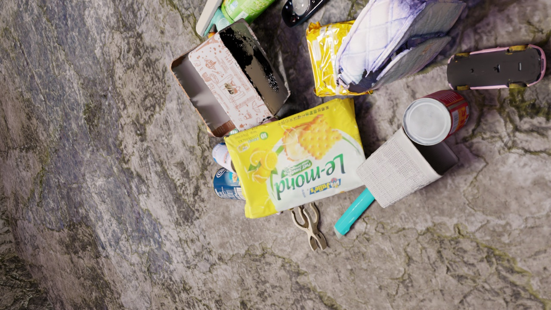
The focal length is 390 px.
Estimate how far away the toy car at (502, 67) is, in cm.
52.6
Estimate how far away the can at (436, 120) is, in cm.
55.9
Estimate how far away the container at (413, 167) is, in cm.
61.5
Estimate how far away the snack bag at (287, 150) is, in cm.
69.7
